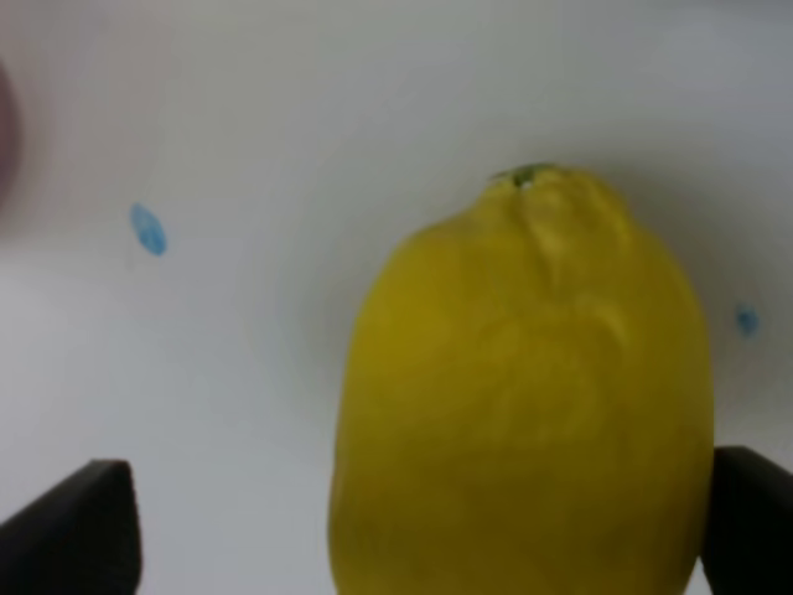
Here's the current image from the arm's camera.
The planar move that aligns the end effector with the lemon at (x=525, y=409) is 13 mm to the right and 20 mm up.
